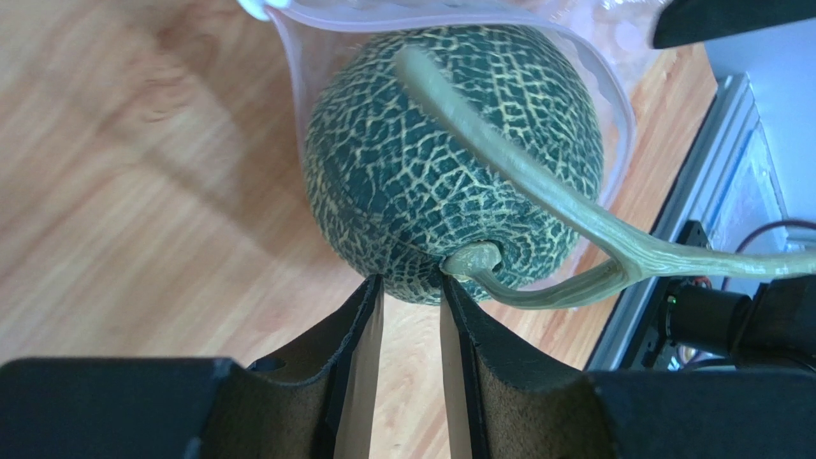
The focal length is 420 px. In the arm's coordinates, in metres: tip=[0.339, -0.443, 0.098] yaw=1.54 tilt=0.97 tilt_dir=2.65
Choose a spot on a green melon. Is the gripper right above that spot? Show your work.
Green melon: at (450, 153)
Spot straight below the gripper: (411, 286)
Error right in the image ≈ -0.002 m
Error up in the image ≈ 0.044 m
Image right, in the arm's axes = (cos(yaw), sin(yaw)) = (cos(1.54), sin(1.54)) = (0.031, 1.000)
Image up, in the arm's axes = (-sin(yaw), cos(yaw)) = (-1.000, 0.031)
Move = error right × image right + error up × image up = -0.002 × (0.031, 1.000) + 0.044 × (-1.000, 0.031) = (-0.044, -0.001) m
Target = tip + move = (0.339, -0.443) + (-0.044, -0.001) = (0.295, -0.444) m
Distance to move = √((-0.044)² + (-0.001)²) = 0.044 m
Lined up (within 0.02 m)? 0.044 ≥ 0.02, so no
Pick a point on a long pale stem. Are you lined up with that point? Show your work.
Long pale stem: at (575, 219)
Spot straight below the gripper: (411, 286)
Error right in the image ≈ 0.003 m
Error up in the image ≈ 0.024 m
Image right, in the arm's axes = (cos(yaw), sin(yaw)) = (cos(1.54), sin(1.54)) = (0.031, 1.000)
Image up, in the arm's axes = (-sin(yaw), cos(yaw)) = (-1.000, 0.031)
Move = error right × image right + error up × image up = 0.003 × (0.031, 1.000) + 0.024 × (-1.000, 0.031) = (-0.024, 0.004) m
Target = tip + move = (0.339, -0.443) + (-0.024, 0.004) = (0.315, -0.439) m
Distance to move = √((-0.024)² + 0.004²) = 0.024 m
Lined up (within 0.02 m)? 0.024 ≥ 0.02, so no
